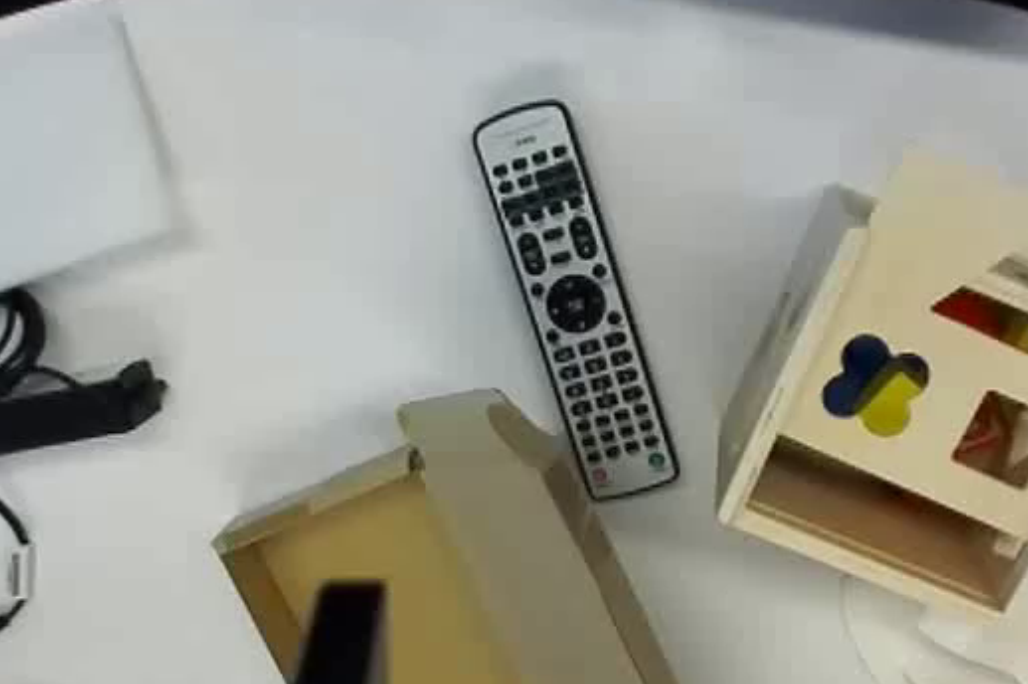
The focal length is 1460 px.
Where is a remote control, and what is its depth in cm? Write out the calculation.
Position in the image: (529, 152)
Edges: (514, 110), (640, 489)
Size in the image = sqrt((640 - 514)**2 + (489 - 110)**2) = 399 px
Real size ~ 20.6 cm
Distance = focal length * real size / size in the image = 1460 * 20.6 / 399 = 75.4 cm
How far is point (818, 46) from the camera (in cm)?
70.8
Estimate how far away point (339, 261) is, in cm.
77.1
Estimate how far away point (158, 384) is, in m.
0.78
